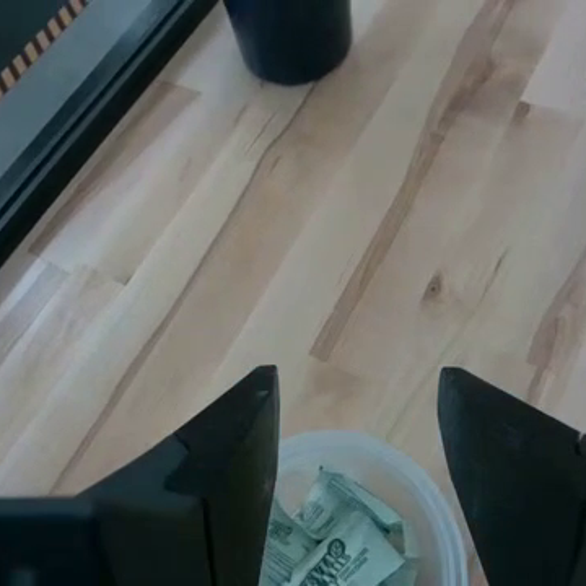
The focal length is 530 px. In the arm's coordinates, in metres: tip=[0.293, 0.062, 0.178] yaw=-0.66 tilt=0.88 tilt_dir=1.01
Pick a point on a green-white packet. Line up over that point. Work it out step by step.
Green-white packet: pixel (352, 560)
Where the gripper would land: (373, 499)
Error right in the image ≈ -0.011 m
Error up in the image ≈ -0.024 m
Image right, in the arm's axes = (cos(yaw), sin(yaw)) = (cos(-0.66), sin(-0.66)) = (0.790, -0.613)
Image up, in the arm's axes = (-sin(yaw), cos(yaw)) = (0.613, 0.790)
Move = error right × image right + error up × image up = -0.011 × (0.790, -0.613) + (-0.024) × (0.613, 0.790) = (-0.023, -0.012) m
New position = tip + move = (0.293, 0.062) + (-0.023, -0.012) = (0.270, 0.050) m
Length of the move = √((-0.023)² + (-0.012)²) = 0.026 m
Lined up before the move (within 0.02 m)? 0.026 ≥ 0.02, so no
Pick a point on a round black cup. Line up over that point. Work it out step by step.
Round black cup: pixel (292, 31)
Where the gripper would land: (373, 499)
Error right in the image ≈ -0.039 m
Error up in the image ≈ 0.296 m
Image right, in the arm's axes = (cos(yaw), sin(yaw)) = (cos(-0.66), sin(-0.66)) = (0.790, -0.613)
Image up, in the arm's axes = (-sin(yaw), cos(yaw)) = (0.613, 0.790)
Move = error right × image right + error up × image up = -0.039 × (0.790, -0.613) + 0.296 × (0.613, 0.790) = (0.151, 0.258) m
New position = tip + move = (0.293, 0.062) + (0.151, 0.258) = (0.444, 0.320) m
Length of the move = √(0.151² + 0.258²) = 0.299 m
Lined up before the move (within 0.02 m)? 0.299 ≥ 0.02, so no
